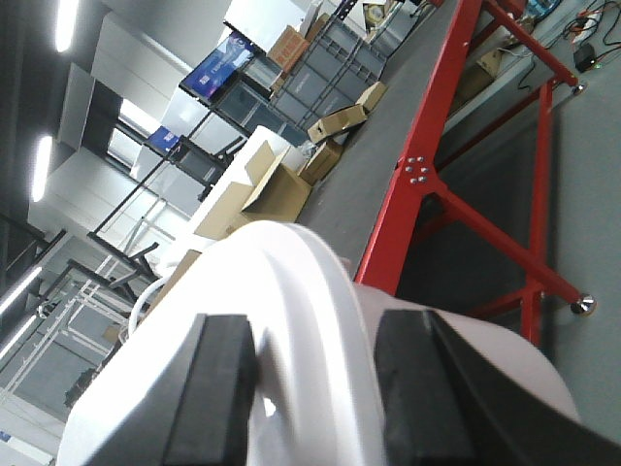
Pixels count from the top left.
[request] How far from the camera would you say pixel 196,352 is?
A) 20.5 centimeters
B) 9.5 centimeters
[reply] B)
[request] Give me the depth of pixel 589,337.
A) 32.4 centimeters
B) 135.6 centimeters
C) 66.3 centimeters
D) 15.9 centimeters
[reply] B)
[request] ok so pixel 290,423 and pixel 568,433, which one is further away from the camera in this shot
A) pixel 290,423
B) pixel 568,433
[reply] A)
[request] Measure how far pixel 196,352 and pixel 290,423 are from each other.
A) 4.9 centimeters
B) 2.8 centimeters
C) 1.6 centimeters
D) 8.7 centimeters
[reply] B)
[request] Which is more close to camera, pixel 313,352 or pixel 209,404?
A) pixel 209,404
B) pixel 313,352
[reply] A)
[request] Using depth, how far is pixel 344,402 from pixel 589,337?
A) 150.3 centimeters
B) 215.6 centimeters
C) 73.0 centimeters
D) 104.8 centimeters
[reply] A)
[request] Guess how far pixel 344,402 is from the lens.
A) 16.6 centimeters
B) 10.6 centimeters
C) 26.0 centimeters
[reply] B)
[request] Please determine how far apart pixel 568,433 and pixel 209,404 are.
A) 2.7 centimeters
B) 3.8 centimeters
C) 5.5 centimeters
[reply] C)
